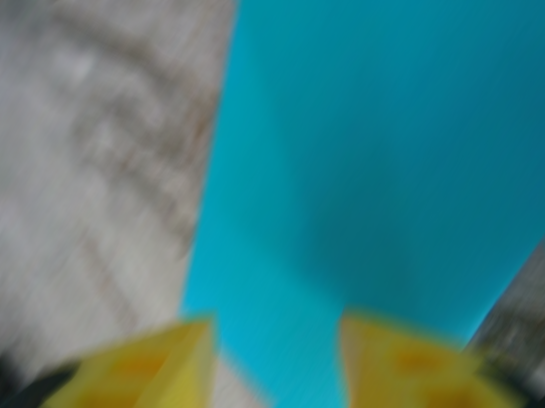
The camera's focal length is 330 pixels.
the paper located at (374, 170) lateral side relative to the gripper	right
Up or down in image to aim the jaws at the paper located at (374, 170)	up
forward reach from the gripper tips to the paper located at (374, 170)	0.013 meters
